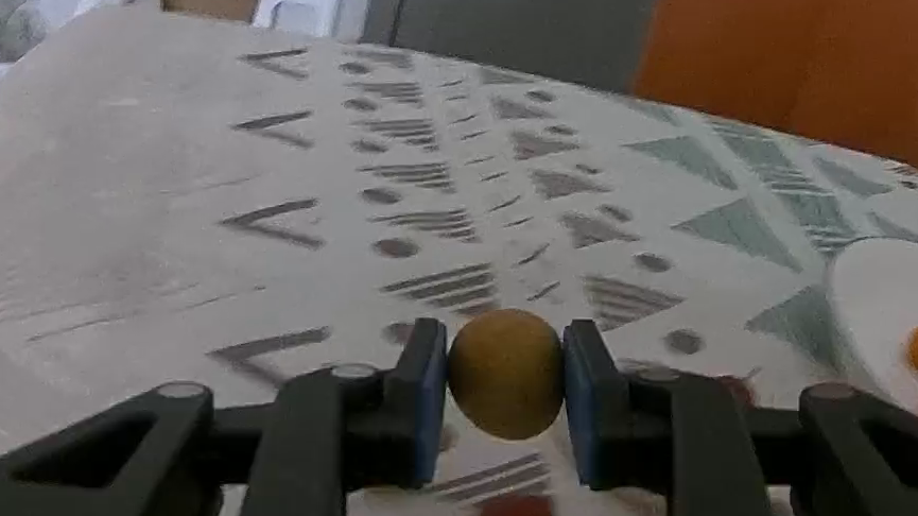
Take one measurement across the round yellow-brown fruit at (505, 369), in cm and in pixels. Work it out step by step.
Physical size ≈ 2.3 cm
Edges: (505, 310), (505, 439)
Apparent size = 439 − 310 = 129 px
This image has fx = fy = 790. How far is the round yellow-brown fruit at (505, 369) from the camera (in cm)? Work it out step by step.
Depth = focal length × physical size ÷ apparent size = 790 × 2.3 ÷ 129 = 14.1 cm
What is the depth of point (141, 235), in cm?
29.5
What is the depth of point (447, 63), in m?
0.540
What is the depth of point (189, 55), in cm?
44.4
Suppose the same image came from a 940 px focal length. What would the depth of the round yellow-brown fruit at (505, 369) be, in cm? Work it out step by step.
Depth = focal length × physical size ÷ apparent size = 940 × 2.3 ÷ 129 = 16.8 cm
